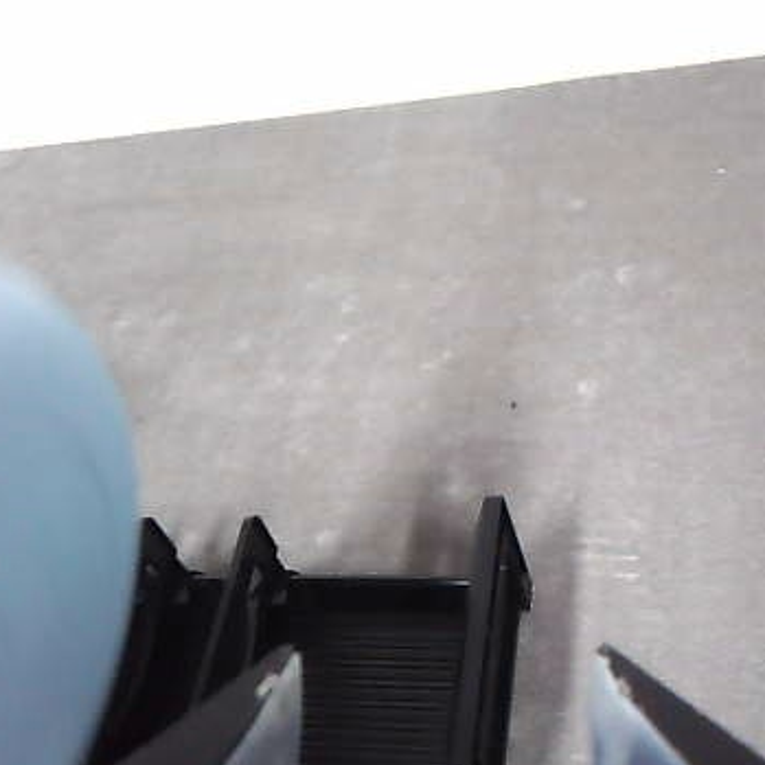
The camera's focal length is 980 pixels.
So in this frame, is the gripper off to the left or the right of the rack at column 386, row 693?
Right
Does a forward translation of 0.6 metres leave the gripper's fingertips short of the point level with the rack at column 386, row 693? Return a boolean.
False
